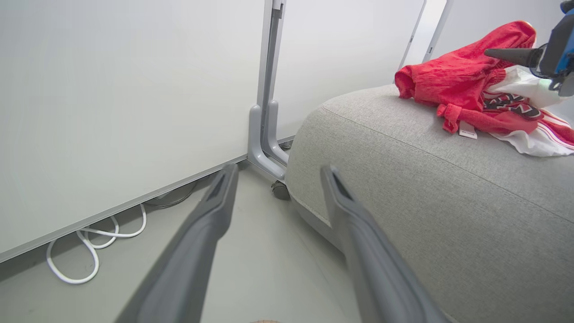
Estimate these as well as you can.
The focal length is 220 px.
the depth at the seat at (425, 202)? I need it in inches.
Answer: Close to 12.0in.
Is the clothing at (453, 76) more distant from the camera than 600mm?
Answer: no
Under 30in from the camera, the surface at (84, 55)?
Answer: yes
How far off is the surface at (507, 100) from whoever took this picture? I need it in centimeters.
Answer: About 34.3cm.
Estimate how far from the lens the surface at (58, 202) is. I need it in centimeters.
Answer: The camera is 38.0cm from the surface at (58, 202).
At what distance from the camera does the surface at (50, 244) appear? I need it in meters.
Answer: It's 0.445m away.
